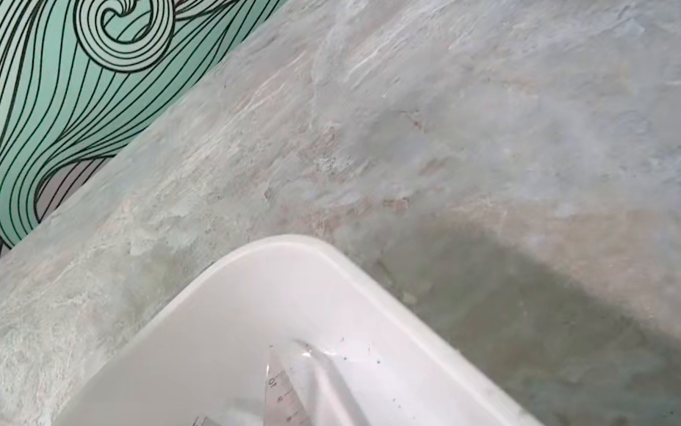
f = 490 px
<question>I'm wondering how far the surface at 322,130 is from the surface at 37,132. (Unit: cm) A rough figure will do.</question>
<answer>37 cm.</answer>
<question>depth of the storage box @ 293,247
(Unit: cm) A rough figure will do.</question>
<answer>19 cm.</answer>
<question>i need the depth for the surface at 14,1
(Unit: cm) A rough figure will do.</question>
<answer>46 cm.</answer>
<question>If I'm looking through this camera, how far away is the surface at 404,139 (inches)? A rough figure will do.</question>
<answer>12 in.</answer>
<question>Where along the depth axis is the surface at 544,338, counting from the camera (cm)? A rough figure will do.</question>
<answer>19 cm.</answer>
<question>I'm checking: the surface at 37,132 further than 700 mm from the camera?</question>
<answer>No.</answer>
